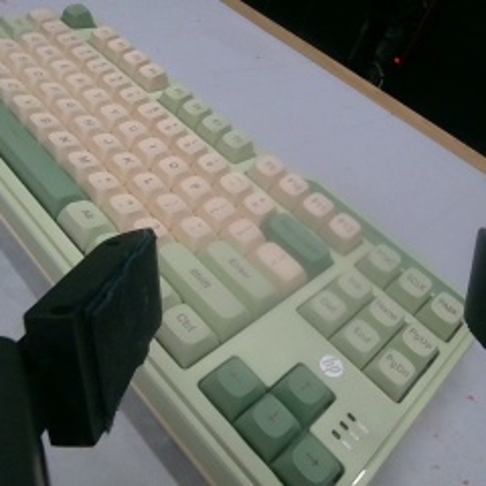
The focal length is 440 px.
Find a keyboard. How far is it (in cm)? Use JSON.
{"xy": [312, 339], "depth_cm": 18.9}
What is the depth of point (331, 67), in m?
0.570
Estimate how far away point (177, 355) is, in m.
0.166
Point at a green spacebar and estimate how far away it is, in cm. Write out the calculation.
Position in the image: (47, 181)
Edges: (0, 153), (26, 130)
Apparent size = √((26 - 0)² + (153 - 130)²) = 35 px
Actual size ≈ 1.7 cm
Depth = focal length × actual size / apparent size = 440 × 1.7 / 35 = 21.4 cm
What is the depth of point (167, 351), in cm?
17.0
